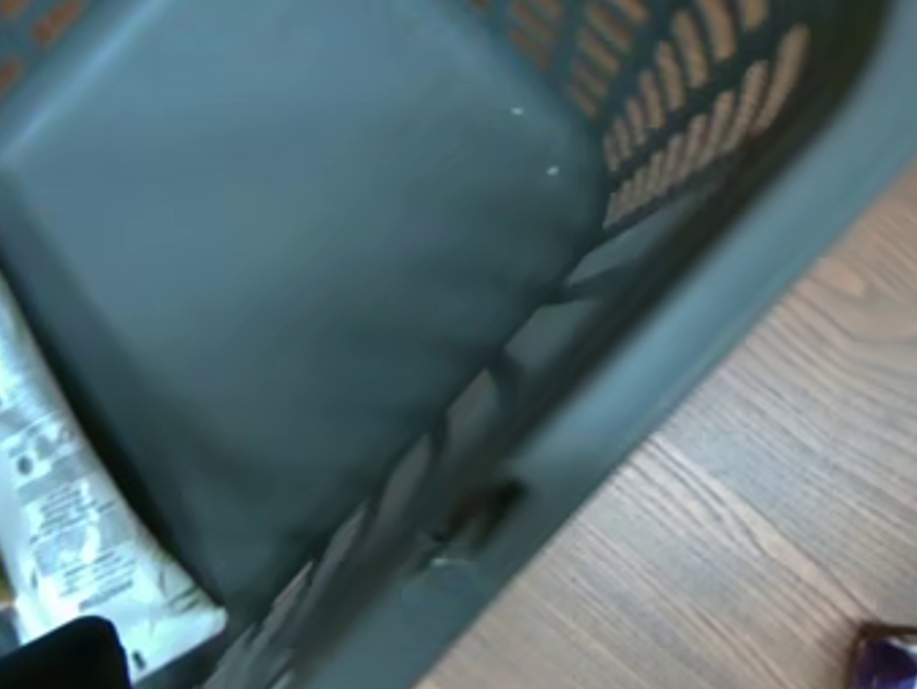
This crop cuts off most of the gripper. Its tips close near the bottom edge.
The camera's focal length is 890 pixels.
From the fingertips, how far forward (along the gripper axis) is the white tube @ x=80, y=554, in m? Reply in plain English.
Along the tool axis, the white tube @ x=80, y=554 sits beyond the tool tip by 0.205 metres.
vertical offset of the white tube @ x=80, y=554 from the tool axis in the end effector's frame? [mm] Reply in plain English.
The gripper's vertical error to the white tube @ x=80, y=554, expressed in its own frame, is 150 millimetres down.
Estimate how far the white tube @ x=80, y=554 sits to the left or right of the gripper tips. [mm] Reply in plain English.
With respect to the gripper tips, the lateral displacement of the white tube @ x=80, y=554 is 195 millimetres left.
